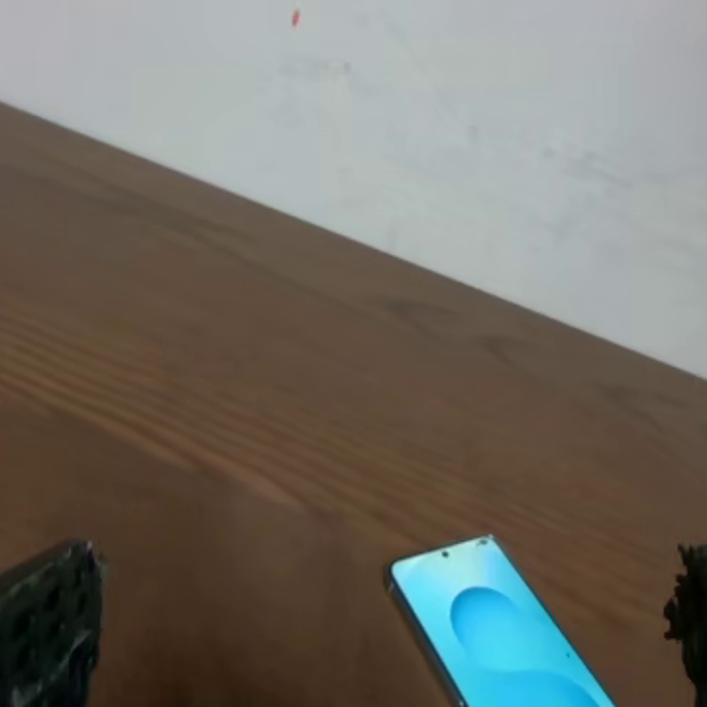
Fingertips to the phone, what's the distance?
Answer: around 21.2 centimetres
